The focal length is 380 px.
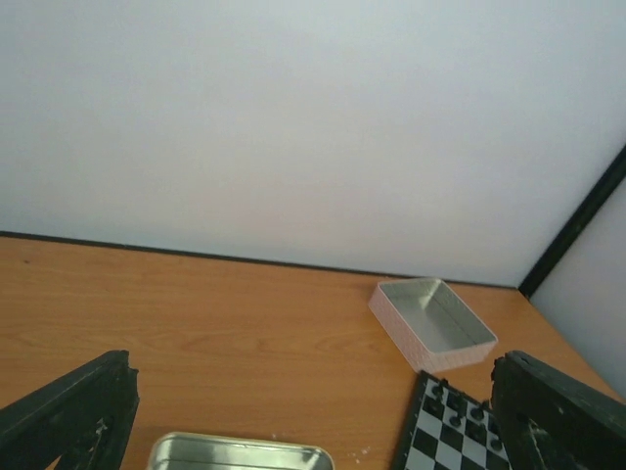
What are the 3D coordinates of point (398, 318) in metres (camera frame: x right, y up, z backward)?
(0.151, -0.140, -0.650)

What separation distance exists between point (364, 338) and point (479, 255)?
42.5 cm

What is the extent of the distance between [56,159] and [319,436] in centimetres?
56.2

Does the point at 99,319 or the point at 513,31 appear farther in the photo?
the point at 513,31

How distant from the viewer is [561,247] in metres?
0.915

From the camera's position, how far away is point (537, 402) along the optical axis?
0.262 feet

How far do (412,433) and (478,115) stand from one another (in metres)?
0.547

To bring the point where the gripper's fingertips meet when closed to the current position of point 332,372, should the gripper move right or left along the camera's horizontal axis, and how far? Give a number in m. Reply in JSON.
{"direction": "right", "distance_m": 0.032}

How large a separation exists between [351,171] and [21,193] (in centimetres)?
55.4

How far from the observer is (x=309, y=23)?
554mm

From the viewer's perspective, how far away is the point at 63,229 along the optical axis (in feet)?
2.159

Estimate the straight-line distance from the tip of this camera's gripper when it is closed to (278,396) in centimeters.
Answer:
45.1

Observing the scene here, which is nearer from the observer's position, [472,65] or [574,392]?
[574,392]

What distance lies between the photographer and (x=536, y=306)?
97.8cm

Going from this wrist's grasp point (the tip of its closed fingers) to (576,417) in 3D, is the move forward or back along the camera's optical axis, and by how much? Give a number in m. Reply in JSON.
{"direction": "back", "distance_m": 0.027}

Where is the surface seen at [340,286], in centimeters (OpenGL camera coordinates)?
(6.1, -9.9, -75.6)

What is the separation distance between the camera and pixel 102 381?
84mm

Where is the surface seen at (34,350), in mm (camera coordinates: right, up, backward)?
(-336, -139, -462)

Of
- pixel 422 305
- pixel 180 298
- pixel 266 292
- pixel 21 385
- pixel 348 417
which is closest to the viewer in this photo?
pixel 21 385

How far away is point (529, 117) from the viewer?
719 millimetres

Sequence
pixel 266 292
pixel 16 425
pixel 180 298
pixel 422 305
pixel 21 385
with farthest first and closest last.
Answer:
pixel 422 305, pixel 266 292, pixel 180 298, pixel 21 385, pixel 16 425

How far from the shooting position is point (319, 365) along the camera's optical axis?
0.571 metres

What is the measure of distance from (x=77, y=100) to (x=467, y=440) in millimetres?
727

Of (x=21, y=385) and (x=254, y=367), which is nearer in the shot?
(x=21, y=385)

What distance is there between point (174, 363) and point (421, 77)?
0.579 metres

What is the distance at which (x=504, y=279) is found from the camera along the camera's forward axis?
97.9cm

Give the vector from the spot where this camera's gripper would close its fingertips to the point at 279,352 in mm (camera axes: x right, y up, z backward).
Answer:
(-47, -138, -476)
